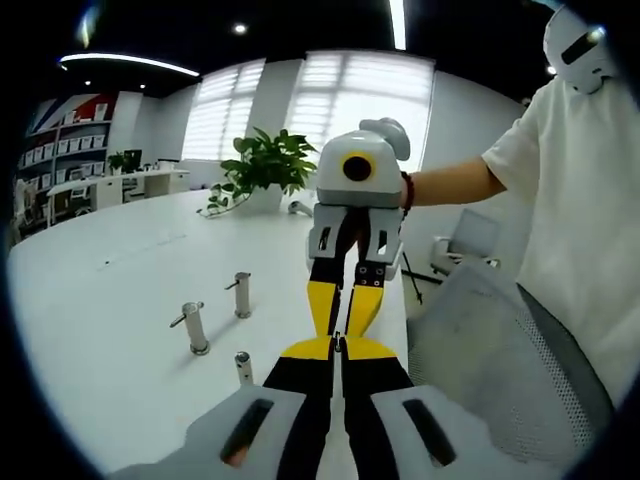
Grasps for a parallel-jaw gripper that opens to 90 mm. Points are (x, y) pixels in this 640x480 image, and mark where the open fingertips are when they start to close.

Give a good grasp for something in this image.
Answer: [[161, 338], [220, 320]]

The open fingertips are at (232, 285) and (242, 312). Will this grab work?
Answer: Yes

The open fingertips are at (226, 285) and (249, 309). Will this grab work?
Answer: Yes

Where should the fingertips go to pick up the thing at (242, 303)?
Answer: [[222, 297], [260, 296]]

